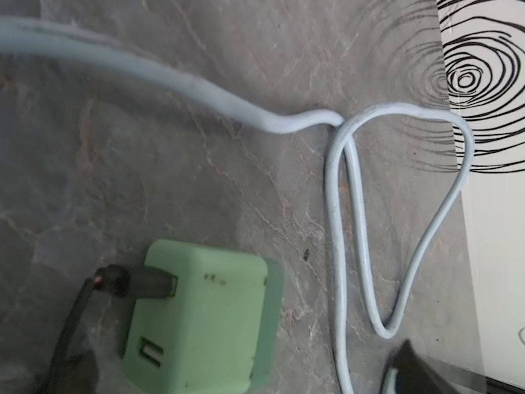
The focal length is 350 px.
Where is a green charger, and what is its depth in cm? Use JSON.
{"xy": [202, 336], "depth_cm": 10.1}
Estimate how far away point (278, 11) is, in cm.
16.6
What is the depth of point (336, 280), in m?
0.21
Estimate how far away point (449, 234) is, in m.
0.46
